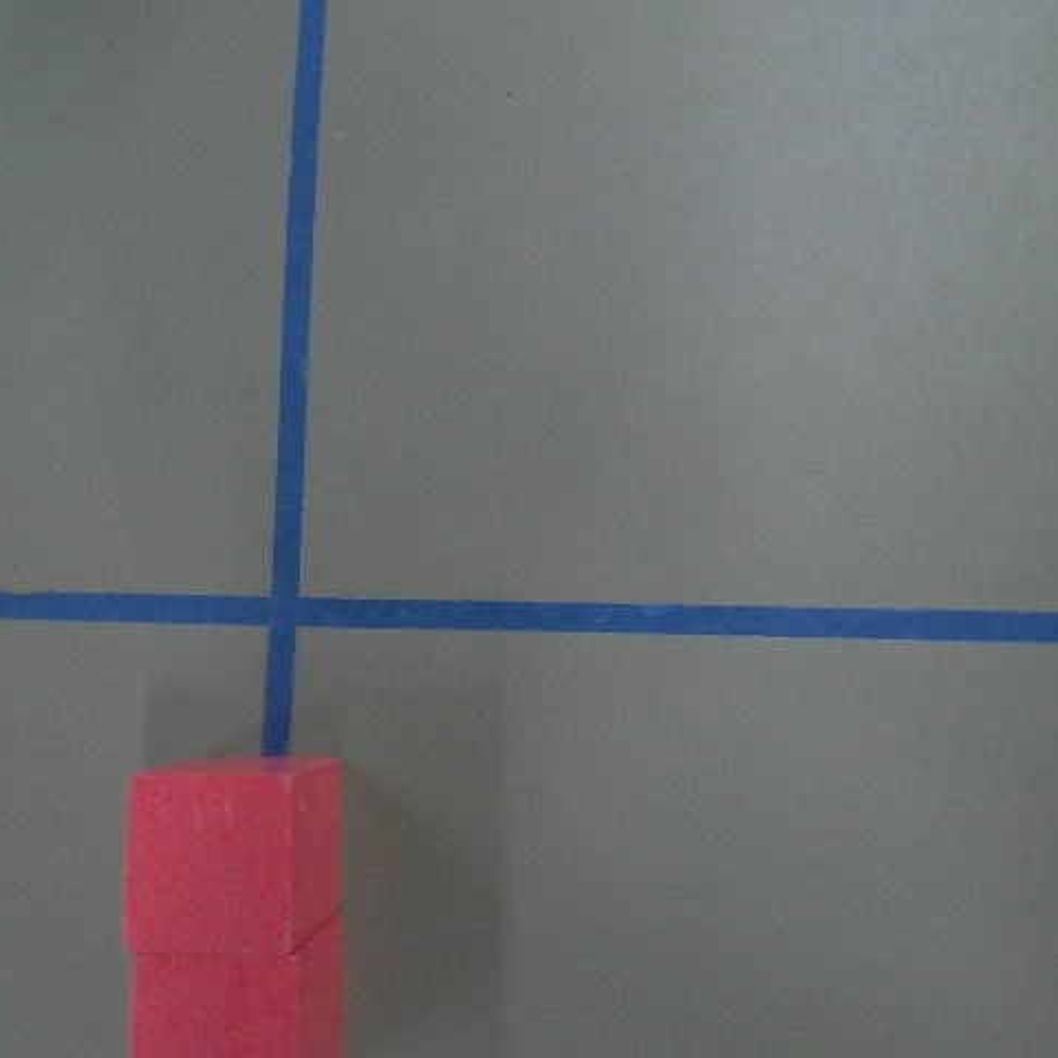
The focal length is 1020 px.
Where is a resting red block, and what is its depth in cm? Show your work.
Location: (236, 836)
Opposite edges: (128, 856), (338, 856)
Span in the image = 338 − 128 = 210 px
Real span ≈ 6.3 cm
Depth = focal length × real span / span in the image = 1020 × 6.3 / 210 = 30.6 cm
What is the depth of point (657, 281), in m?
0.352
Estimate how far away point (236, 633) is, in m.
0.351
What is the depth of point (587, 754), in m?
0.336
